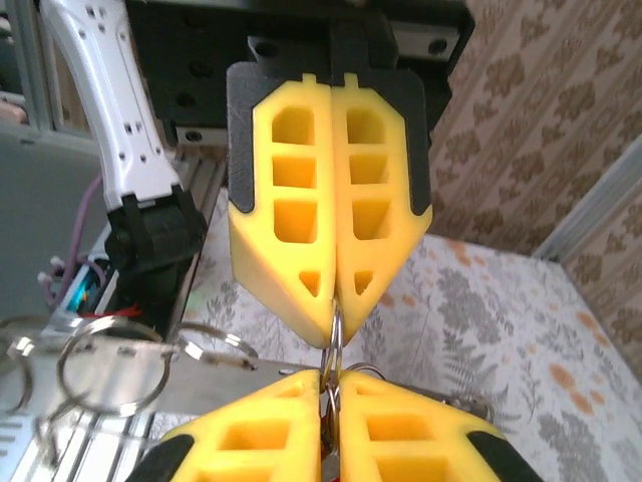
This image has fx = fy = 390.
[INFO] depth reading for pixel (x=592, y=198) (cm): 78.0
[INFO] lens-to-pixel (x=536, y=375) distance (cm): 56.6
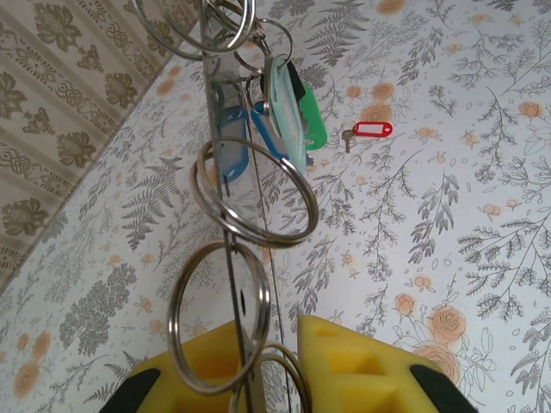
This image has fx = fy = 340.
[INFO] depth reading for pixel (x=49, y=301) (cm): 47.7
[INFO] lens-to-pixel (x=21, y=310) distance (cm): 48.9
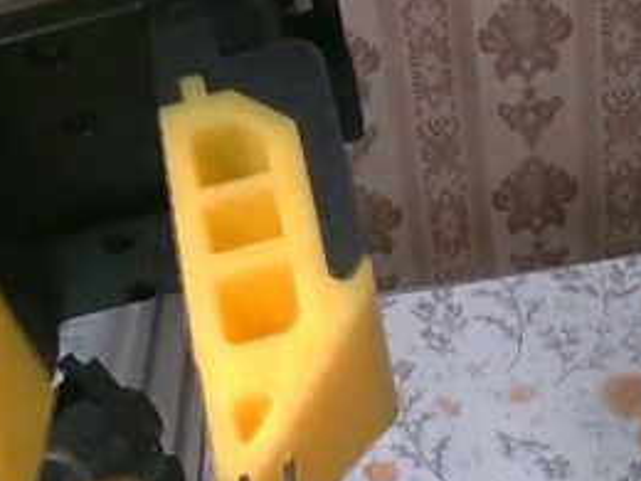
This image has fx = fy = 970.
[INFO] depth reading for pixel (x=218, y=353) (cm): 12.6
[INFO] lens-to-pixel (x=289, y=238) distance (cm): 13.3
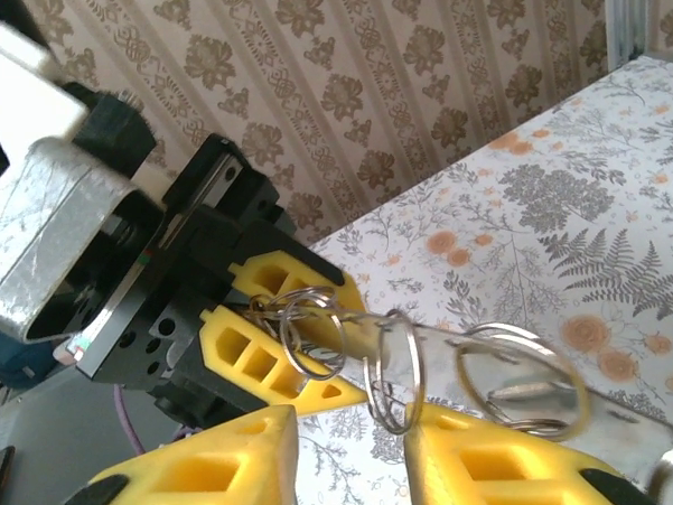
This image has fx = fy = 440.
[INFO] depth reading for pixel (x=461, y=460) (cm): 6.8
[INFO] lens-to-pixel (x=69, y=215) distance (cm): 9.3
